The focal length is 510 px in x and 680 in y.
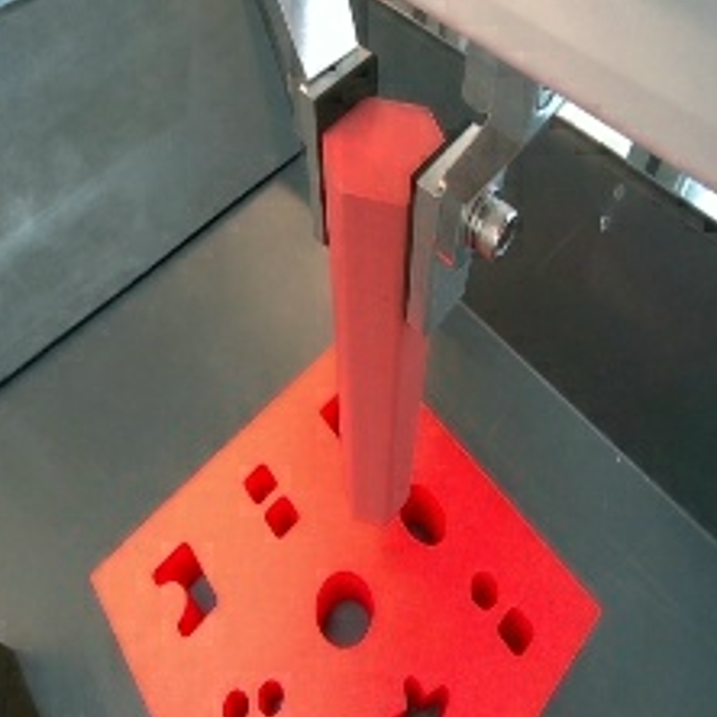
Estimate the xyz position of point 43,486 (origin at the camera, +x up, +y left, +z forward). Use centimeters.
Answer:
(-7.7, 25.3, 40.1)

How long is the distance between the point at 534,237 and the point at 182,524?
0.296 m

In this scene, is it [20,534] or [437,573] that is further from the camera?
[20,534]

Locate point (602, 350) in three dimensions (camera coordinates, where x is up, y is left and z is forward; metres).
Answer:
(0.005, -0.184, 0.379)

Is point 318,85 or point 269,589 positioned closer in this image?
point 318,85

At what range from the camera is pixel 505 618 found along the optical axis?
0.312 metres

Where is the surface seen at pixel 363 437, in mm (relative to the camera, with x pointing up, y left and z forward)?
(-21, -2, 179)

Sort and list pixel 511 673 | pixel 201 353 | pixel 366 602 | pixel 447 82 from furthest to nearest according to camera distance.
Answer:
pixel 201 353, pixel 447 82, pixel 366 602, pixel 511 673

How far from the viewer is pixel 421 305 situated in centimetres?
12.6

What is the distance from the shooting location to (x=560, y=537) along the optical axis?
14.87 inches

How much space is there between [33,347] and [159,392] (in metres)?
0.124

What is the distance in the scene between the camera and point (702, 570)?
14.39 inches

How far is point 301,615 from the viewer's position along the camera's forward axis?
31.0 cm

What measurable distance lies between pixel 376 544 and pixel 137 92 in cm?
39.6

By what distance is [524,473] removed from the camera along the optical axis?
401 mm

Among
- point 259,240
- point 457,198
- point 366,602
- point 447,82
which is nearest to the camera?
point 457,198

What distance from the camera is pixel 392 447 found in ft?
0.586

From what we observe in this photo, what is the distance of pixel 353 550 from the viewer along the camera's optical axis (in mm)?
327

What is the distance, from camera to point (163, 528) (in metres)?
0.335

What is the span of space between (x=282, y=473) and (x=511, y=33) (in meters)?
0.301

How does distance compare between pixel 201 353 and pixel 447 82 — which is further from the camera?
pixel 201 353

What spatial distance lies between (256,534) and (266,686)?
0.070m

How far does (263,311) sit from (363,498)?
0.294m
